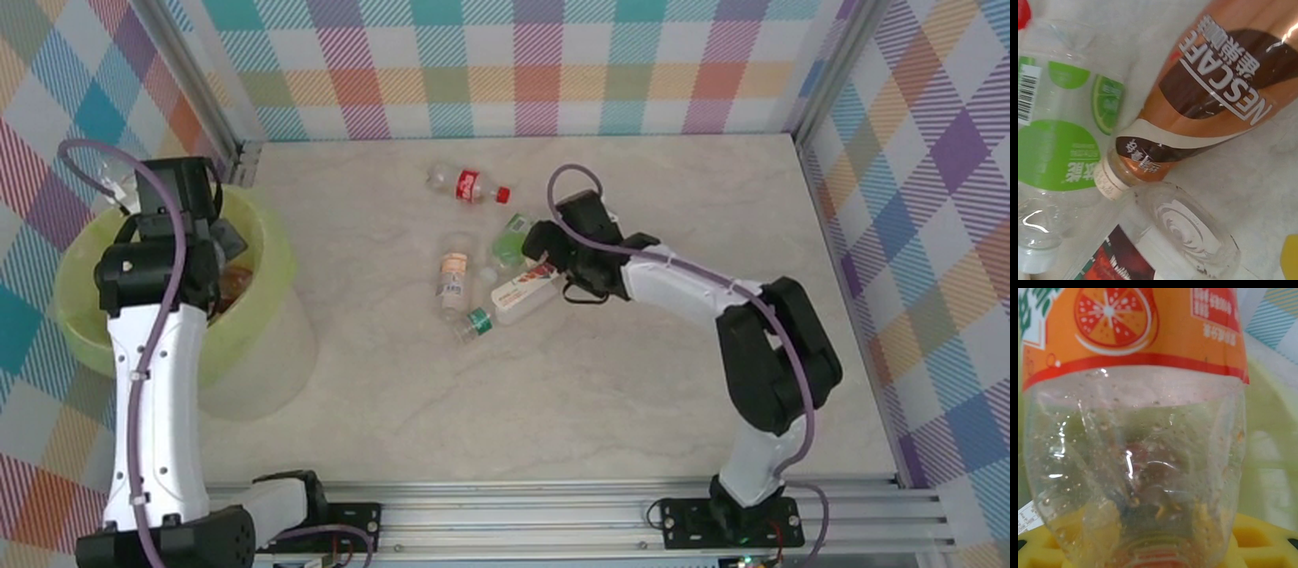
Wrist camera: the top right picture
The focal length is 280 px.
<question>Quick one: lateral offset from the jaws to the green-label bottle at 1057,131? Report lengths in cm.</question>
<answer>left 4.7 cm</answer>
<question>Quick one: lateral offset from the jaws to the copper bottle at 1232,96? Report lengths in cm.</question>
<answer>right 3.7 cm</answer>
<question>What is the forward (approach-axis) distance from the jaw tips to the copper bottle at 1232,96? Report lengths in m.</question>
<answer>around 0.041 m</answer>
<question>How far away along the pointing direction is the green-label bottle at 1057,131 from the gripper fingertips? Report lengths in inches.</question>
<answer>around 2.9 in</answer>
